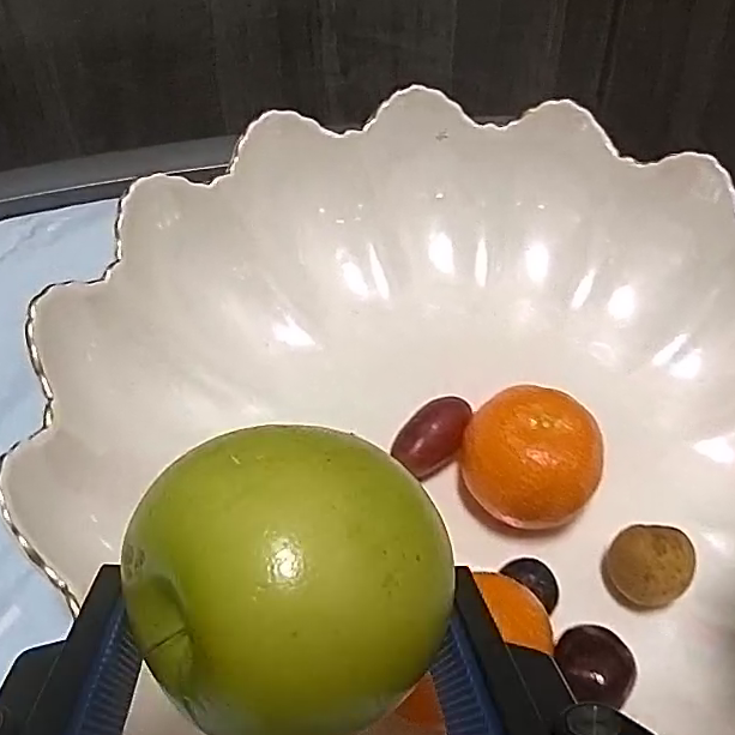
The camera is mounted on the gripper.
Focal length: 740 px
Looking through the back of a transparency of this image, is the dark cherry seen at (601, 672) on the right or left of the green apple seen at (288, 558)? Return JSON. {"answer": "left"}
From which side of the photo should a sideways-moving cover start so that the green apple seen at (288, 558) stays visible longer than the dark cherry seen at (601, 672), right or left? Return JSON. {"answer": "right"}
